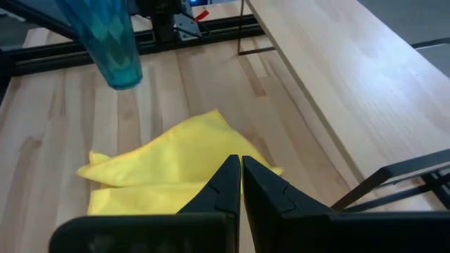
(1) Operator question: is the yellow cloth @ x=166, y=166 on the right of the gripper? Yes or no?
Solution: No
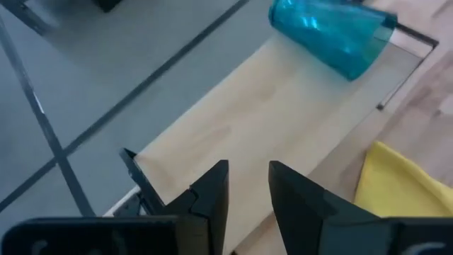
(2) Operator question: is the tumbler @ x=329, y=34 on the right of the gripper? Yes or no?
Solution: Yes
